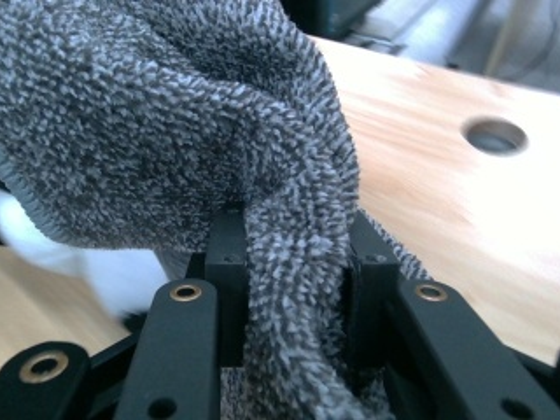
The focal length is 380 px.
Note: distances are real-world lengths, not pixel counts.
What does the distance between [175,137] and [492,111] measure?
35.7 cm

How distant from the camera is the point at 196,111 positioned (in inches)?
3.53

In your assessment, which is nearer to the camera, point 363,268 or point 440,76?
point 363,268

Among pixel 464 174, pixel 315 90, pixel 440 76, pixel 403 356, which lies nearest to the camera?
pixel 403 356

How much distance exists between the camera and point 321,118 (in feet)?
0.312

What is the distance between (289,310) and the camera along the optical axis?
0.241ft

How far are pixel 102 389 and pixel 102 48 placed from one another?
0.249ft

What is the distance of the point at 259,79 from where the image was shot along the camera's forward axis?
10.1 cm

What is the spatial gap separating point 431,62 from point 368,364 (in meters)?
1.759

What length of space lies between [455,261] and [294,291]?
219mm

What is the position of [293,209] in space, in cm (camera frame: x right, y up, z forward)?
(0.3, 0.0, 8.6)

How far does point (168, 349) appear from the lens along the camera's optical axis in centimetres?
5.7

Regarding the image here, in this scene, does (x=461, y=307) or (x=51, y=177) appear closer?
(x=461, y=307)

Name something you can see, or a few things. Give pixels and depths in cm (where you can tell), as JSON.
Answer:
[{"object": "grey cloth", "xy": [174, 147], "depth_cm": 9.3}, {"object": "plush panda", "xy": [112, 270]}]

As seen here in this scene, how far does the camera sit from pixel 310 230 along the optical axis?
3.29 inches

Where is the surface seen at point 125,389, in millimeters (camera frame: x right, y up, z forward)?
(-21, -24, 49)

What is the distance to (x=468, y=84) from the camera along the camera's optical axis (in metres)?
0.392

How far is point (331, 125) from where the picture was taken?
0.312ft
